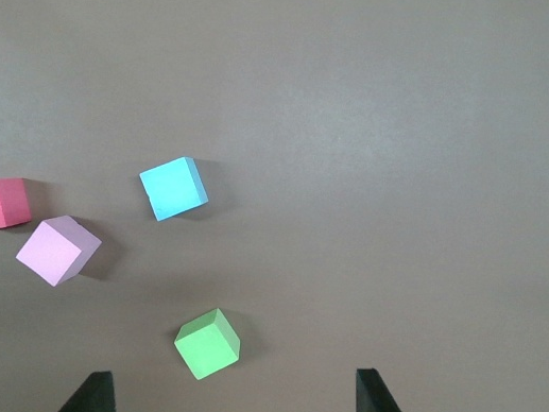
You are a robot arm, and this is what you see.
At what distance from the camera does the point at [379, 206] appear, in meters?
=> 0.557 meters.
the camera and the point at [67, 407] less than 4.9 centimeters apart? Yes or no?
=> No.
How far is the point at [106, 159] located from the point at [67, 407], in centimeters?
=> 47.0 centimeters.
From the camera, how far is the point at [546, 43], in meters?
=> 0.544 meters.
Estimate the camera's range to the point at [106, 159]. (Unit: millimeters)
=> 542 millimeters.
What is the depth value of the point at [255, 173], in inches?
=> 21.6 inches.
